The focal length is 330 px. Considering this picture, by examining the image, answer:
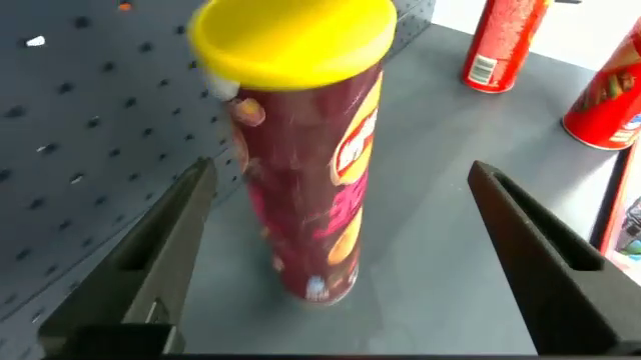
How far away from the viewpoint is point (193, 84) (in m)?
0.228

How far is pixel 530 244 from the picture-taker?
8.8cm

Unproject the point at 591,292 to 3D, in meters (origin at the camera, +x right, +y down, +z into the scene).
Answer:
(0.060, 0.023, 0.071)

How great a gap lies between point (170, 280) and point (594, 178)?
38.3 centimetres

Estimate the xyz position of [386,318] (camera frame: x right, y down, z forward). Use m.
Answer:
(0.049, 0.095, 0.239)

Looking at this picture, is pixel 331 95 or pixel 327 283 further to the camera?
pixel 327 283

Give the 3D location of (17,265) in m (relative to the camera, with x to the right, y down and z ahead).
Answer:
(-0.180, 0.045, 0.193)

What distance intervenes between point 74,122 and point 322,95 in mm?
160

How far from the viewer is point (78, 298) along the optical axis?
0.070 m

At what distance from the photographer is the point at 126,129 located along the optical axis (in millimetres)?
208

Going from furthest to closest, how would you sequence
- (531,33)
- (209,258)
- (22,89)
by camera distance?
(531,33) → (209,258) → (22,89)

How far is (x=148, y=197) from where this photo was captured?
243 millimetres

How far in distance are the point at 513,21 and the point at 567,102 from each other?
0.466 feet

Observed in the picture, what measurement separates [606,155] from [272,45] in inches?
15.22

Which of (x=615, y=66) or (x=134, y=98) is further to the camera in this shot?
(x=615, y=66)

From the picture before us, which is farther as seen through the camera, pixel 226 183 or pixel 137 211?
pixel 226 183

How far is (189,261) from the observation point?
10.1 cm

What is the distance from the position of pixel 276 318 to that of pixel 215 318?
0.152 ft

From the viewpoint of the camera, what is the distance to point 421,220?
0.955 feet

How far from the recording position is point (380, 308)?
24.4 cm

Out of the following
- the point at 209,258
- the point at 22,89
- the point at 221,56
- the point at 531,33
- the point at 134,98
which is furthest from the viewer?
the point at 531,33

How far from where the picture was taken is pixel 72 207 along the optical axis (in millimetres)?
203

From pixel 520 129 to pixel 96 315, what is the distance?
0.415m
